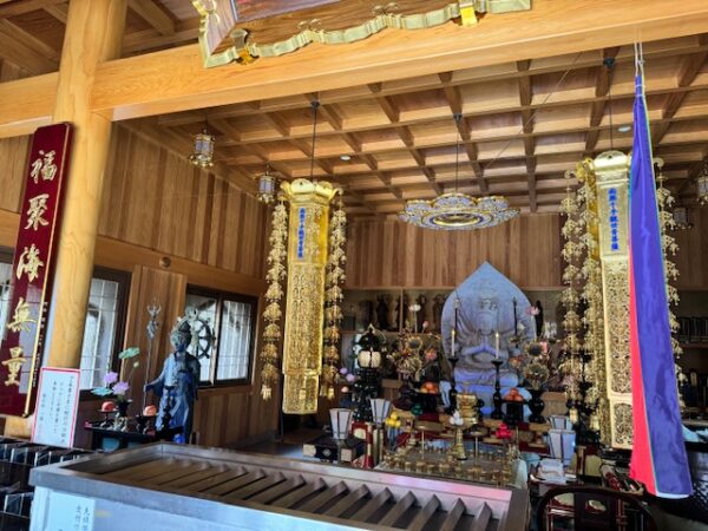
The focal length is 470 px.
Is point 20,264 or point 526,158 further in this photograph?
point 526,158

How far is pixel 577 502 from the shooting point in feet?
8.70

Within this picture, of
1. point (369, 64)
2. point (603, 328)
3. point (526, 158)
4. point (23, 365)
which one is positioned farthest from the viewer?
point (526, 158)

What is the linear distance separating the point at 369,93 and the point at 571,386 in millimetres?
3065

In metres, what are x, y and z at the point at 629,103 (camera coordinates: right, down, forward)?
(2.37, -1.39, 4.00)

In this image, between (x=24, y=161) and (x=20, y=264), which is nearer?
(x=20, y=264)

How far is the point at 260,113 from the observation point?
4461mm

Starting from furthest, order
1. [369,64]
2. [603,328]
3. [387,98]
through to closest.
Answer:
[387,98] → [603,328] → [369,64]

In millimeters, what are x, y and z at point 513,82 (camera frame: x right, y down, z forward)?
(1332, -1528, 3877)

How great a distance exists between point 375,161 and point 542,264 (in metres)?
3.29

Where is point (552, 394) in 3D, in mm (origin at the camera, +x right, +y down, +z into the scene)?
(2716, 1765, 6359)

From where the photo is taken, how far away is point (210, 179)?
5801 mm

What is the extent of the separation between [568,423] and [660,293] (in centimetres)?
331

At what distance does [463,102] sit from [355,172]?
81.1 inches

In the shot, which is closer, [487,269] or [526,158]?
[526,158]

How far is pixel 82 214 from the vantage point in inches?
103

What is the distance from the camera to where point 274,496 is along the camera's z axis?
1.59 m

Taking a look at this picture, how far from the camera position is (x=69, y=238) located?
2.58 meters

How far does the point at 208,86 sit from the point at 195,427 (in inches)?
167

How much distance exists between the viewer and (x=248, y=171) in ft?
20.0

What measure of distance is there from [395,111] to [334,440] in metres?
3.01

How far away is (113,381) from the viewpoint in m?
3.69

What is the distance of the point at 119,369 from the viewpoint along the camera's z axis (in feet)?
14.5
